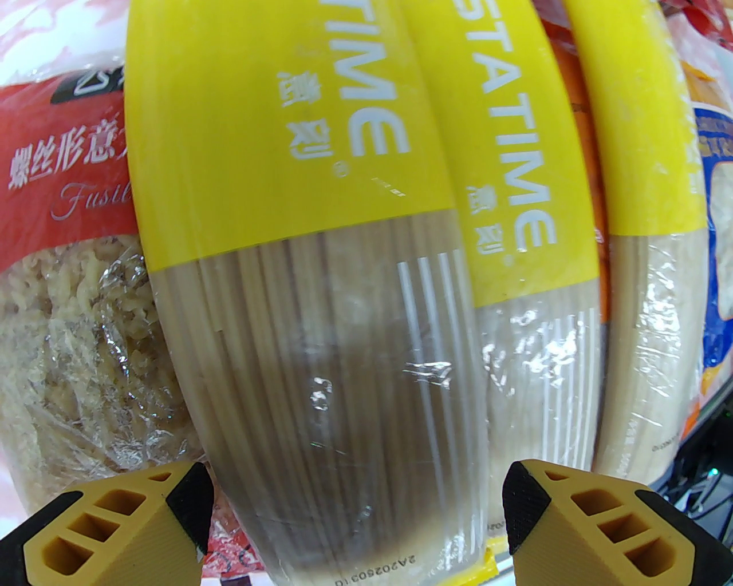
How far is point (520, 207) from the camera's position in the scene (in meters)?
0.115

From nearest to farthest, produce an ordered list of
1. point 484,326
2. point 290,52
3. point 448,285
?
point 290,52 < point 448,285 < point 484,326

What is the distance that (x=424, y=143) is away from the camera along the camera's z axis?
0.091 meters

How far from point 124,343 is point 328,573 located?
89mm

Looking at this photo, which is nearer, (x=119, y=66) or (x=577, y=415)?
(x=119, y=66)

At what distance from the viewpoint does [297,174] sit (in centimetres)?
7.8

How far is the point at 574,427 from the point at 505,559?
0.117 m

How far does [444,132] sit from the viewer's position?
0.110 m

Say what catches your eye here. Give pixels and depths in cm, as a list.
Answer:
- red fusilli bag (63,258): 8.0 cm

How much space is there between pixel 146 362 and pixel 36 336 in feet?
0.126

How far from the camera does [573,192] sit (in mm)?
116

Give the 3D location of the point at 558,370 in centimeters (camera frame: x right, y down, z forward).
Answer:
(7.4, 2.7, 12.5)

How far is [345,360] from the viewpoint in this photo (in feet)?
0.288

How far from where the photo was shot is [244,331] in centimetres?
8.1

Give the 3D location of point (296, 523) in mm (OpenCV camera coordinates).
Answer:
(-16, 62, 90)

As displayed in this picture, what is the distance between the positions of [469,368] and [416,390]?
1.8 centimetres

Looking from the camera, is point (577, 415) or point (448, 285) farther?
point (577, 415)

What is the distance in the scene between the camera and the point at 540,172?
0.114 m
